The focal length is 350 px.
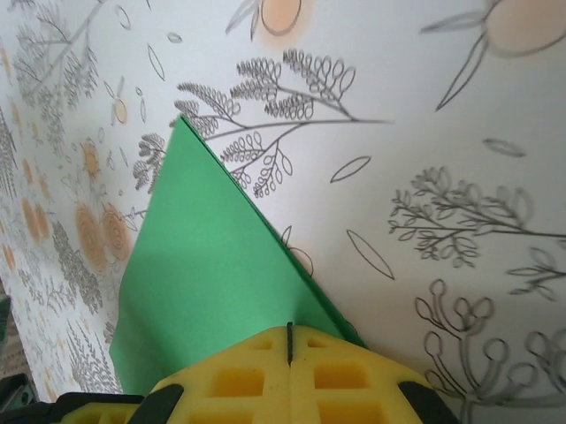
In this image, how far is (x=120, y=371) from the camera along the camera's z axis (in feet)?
0.729

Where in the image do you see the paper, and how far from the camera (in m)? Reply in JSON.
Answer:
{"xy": [204, 283], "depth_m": 0.124}

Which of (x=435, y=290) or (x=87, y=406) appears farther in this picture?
(x=87, y=406)

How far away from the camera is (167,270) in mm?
142

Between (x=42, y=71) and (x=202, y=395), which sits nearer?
(x=202, y=395)

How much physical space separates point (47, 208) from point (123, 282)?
0.399 feet

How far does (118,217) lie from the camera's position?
0.539ft

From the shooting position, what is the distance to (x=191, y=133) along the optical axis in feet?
0.352

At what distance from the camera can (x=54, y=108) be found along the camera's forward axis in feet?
0.620

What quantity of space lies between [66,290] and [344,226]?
0.899ft

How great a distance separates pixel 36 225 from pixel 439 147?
33.1cm

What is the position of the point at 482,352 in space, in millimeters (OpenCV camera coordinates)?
(36, 26, 63)

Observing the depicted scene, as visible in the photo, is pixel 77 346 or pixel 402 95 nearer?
pixel 402 95

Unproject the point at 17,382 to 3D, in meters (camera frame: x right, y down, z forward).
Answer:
(-0.138, 0.088, 0.176)

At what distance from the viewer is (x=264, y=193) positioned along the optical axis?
9.2cm

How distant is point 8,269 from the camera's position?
0.478 m

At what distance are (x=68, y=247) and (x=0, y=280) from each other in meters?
0.462

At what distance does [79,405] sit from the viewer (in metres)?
0.155
